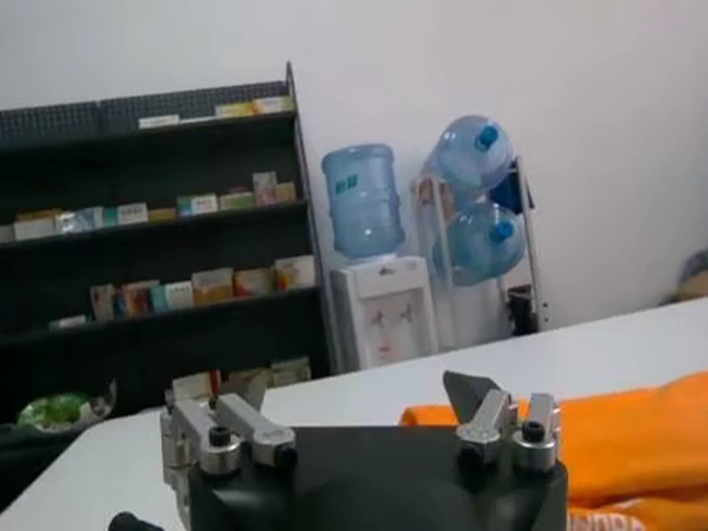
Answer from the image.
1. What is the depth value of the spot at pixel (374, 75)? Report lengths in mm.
2005 millimetres
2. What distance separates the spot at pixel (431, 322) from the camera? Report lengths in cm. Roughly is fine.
170 centimetres
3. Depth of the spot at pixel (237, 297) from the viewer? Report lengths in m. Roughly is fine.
1.71 metres
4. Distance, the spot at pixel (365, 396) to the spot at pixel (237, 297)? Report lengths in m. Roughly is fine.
1.22 metres
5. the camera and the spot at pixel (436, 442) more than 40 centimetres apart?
no
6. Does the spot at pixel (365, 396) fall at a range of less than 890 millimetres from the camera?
yes
